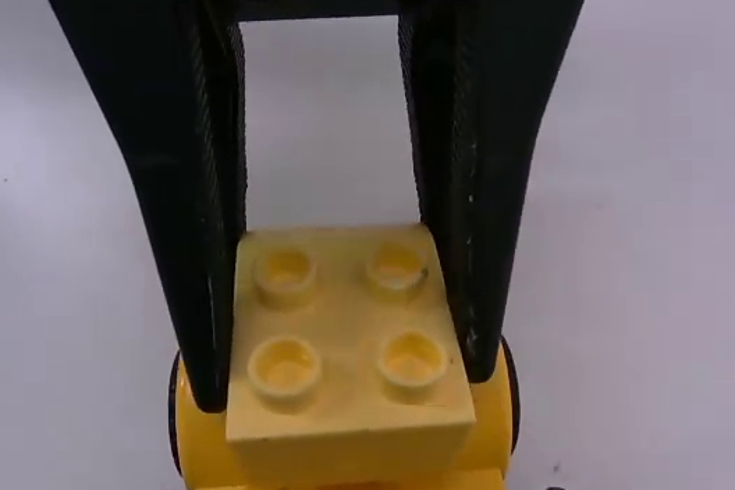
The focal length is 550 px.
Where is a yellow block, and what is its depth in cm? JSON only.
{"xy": [350, 386], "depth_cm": 7.5}
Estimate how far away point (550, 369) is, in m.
0.127
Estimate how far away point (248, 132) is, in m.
0.187
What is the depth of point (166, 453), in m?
0.115
